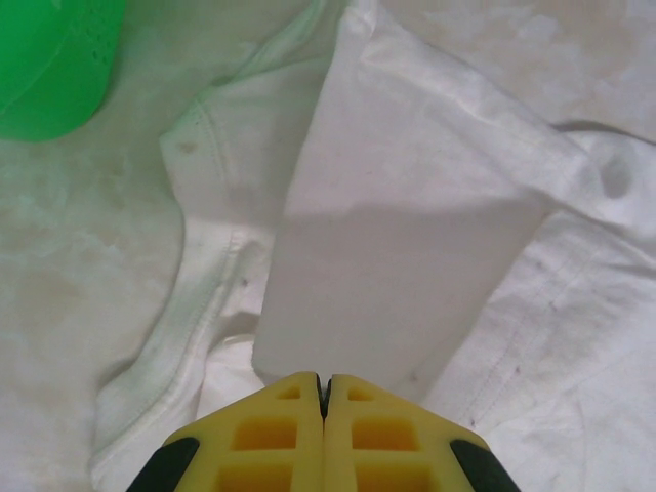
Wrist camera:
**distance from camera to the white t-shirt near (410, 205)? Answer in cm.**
20.1 cm

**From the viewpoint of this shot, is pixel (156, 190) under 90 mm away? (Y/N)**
N

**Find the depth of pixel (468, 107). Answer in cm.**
19.7 cm

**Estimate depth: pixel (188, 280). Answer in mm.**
191 mm

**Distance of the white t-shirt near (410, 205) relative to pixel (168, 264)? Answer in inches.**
4.8 in

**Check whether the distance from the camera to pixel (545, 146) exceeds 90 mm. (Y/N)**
Y

